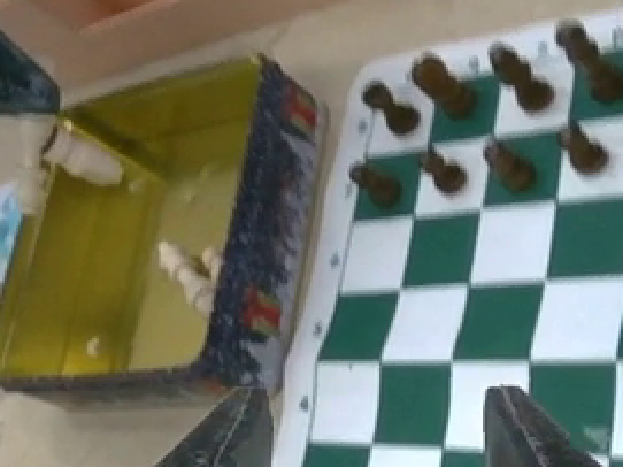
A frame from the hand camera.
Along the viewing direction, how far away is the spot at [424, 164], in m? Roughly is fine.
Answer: 0.45
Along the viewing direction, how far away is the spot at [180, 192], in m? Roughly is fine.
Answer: 0.59
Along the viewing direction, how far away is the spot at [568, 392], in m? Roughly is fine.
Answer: 0.39
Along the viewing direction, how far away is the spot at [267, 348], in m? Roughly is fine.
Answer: 0.48
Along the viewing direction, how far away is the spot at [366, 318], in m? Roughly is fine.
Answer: 0.46
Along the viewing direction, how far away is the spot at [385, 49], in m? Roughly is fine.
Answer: 0.54
